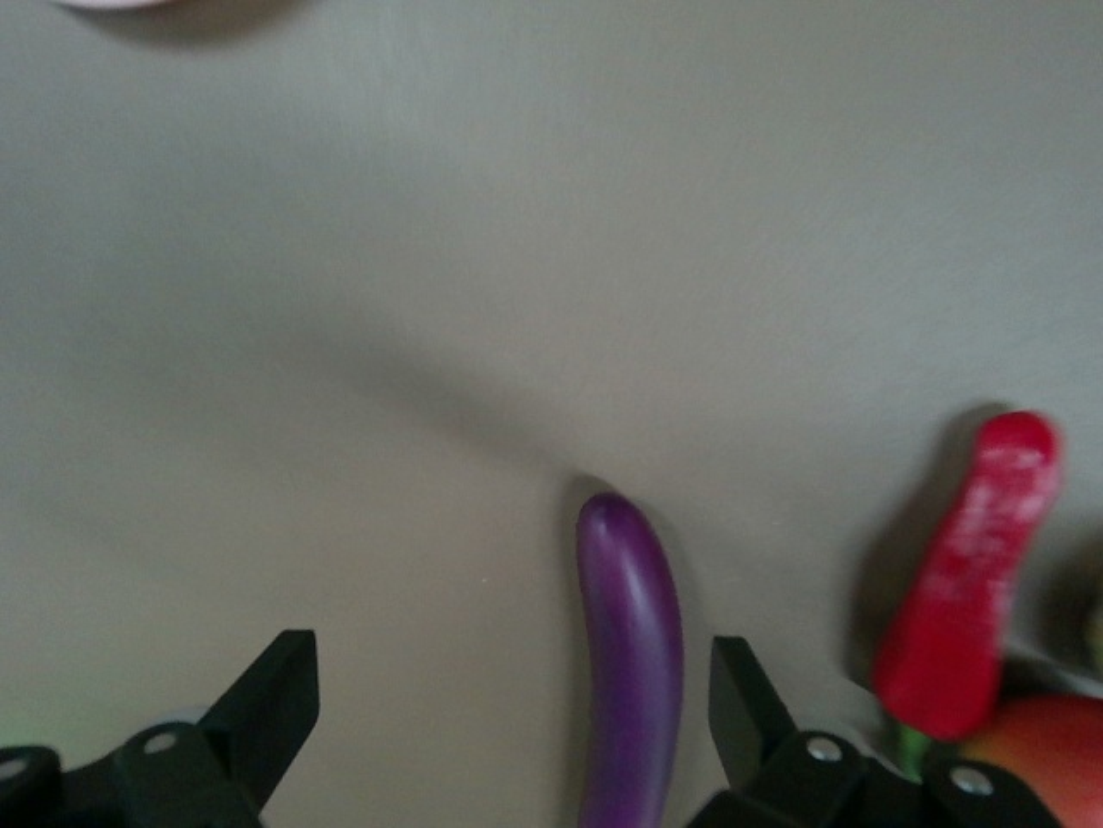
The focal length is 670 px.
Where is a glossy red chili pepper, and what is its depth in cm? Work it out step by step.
Position in the image: (936, 668)
Edges: (918, 730), (1024, 413)
Span in pixels = sqrt((1024 - 918)^2 + (730 - 413)^2) = 334 px
Physical span ≈ 13.6 cm
Depth = focal length * physical span / span in pixels = 670 * 13.6 / 334 = 27.3 cm
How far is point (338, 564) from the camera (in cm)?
32.0
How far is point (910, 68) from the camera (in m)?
0.241
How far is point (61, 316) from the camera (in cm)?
30.6
